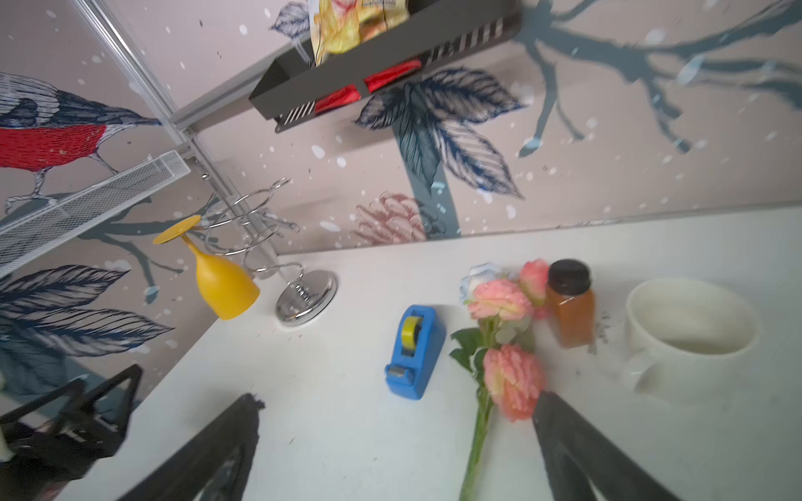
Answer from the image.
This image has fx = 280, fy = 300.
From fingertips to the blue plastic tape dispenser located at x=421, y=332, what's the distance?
~12.5 inches
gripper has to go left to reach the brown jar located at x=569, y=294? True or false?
False
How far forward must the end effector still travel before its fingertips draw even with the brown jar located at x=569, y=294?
~7.6 inches
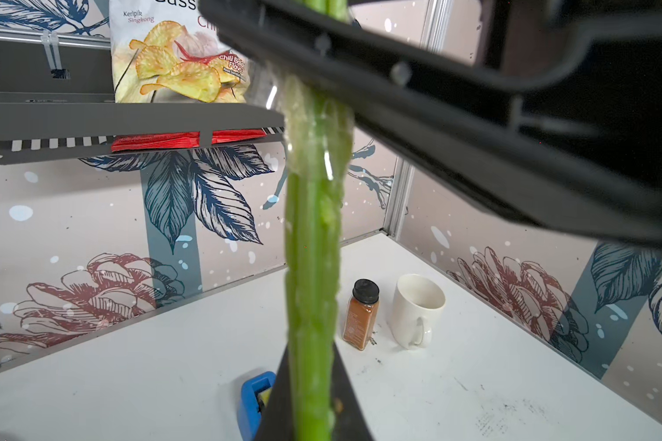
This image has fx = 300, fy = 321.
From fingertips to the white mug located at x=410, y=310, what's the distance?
~17.7 inches
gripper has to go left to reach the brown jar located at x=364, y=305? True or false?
False
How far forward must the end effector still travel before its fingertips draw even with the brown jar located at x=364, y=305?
~10.9 inches
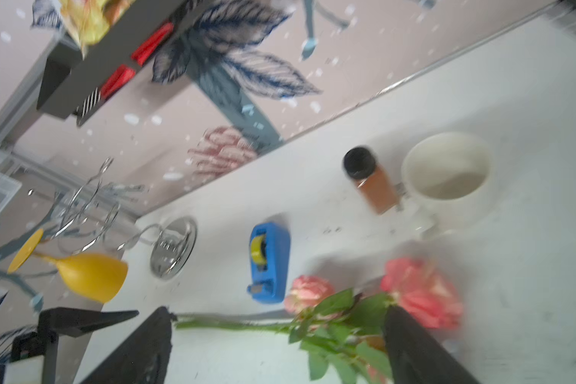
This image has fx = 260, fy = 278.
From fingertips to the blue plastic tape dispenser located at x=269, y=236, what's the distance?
~13.5 inches
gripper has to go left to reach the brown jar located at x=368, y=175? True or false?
False
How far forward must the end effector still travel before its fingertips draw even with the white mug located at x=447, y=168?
~8.7 inches
